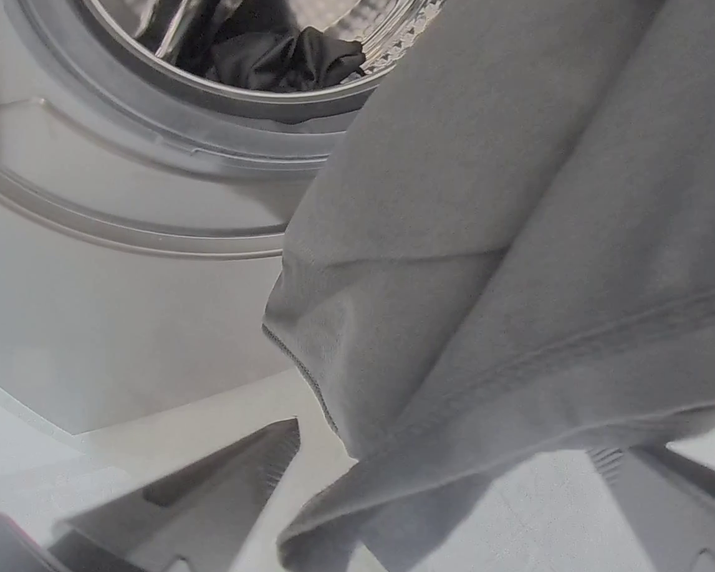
Q1. Distance from pixel (x=178, y=174) to pixel (x=216, y=395) (centimetres)?
A1. 29.3 cm

Q2. Depth estimate for pixel (x=268, y=81), please. In centimetres, please.
A2. 25.2 cm

Q3. Does the gap between the lens and pixel (x=178, y=174) exceed 35 cm? (yes/no)
A3. No

Q4. Guess how far pixel (x=287, y=379) is from the lens. In centimetres, please.
A4. 41.8 cm

Q5. Could you work out the distance between pixel (x=192, y=379) and pixel (x=290, y=89) (centimetres)?
A5. 29.4 cm

